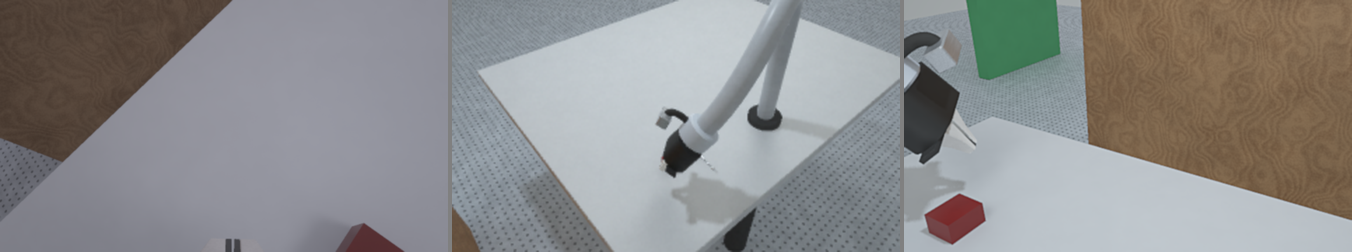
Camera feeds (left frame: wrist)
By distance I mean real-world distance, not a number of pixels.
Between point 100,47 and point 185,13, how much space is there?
217 millimetres

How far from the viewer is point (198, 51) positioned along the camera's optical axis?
0.777 ft

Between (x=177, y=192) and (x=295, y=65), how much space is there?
14.1 cm

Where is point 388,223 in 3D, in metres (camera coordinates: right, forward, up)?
(0.097, 0.142, -0.058)

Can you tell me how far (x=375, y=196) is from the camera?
149 millimetres

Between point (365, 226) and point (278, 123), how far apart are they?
0.286 feet

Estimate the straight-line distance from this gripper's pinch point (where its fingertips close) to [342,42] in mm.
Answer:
189

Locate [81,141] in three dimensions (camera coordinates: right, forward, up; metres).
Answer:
(-0.329, 0.552, -0.035)

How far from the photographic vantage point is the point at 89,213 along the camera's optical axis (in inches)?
7.27

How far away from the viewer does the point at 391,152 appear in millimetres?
159

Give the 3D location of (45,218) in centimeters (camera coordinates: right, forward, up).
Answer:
(-14.1, 19.1, -7.4)

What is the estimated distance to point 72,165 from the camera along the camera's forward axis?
0.681 ft

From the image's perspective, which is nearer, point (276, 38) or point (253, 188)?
point (253, 188)

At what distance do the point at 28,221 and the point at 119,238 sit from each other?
0.280 ft

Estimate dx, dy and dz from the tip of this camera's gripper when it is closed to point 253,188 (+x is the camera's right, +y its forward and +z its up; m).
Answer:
(0.017, 0.069, 0.006)

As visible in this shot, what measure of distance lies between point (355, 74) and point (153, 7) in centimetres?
45.7

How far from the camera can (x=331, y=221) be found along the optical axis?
0.148 meters

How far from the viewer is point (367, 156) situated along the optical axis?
6.32 inches

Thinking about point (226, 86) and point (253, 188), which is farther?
point (226, 86)

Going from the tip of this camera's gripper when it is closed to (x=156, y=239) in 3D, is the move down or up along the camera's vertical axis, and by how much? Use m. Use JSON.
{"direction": "down", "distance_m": 0.028}

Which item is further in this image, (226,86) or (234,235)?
(226,86)

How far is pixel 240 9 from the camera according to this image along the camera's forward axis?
0.251 meters

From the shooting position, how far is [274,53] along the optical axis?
0.216 metres

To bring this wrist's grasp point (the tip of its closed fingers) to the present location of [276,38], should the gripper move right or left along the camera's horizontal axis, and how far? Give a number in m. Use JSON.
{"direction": "right", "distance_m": 0.045}

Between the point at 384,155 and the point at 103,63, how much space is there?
0.507 m
